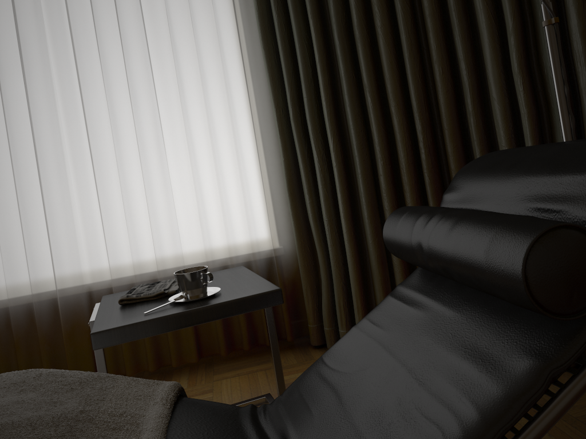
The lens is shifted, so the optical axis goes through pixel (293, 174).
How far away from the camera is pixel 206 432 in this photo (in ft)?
3.16

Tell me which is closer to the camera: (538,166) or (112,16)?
(538,166)

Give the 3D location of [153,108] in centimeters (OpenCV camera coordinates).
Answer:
(-65, -30, 235)

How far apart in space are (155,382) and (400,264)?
3.89 ft

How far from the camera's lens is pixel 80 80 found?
2300 mm

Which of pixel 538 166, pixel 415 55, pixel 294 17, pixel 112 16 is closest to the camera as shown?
pixel 538 166

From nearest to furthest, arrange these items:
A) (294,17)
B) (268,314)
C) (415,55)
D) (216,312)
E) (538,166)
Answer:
(538,166) < (216,312) < (268,314) < (415,55) < (294,17)

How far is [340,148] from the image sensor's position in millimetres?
2142

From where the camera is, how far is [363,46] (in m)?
2.04

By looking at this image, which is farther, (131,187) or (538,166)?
(131,187)

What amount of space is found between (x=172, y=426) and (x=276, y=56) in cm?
173

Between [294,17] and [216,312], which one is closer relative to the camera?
[216,312]

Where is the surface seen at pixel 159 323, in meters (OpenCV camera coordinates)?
(-0.34, 0.38, 1.29)

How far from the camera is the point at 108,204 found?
7.58ft

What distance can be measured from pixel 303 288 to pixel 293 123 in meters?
0.78

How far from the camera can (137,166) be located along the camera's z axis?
2363mm

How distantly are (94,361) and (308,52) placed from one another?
169cm

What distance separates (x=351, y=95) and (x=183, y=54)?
2.82 ft

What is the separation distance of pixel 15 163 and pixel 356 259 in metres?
1.55

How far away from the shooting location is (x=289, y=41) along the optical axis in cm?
227

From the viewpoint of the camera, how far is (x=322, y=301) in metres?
2.29

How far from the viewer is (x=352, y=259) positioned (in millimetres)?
2123

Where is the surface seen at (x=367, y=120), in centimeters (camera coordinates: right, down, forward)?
(32, -22, 213)
